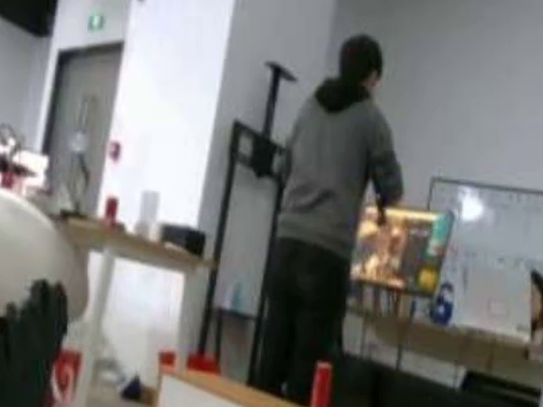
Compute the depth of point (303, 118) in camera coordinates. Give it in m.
2.95 m
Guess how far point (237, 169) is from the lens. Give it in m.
4.36 m
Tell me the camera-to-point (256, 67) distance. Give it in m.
4.63 m
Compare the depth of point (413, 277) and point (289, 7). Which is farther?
point (289, 7)
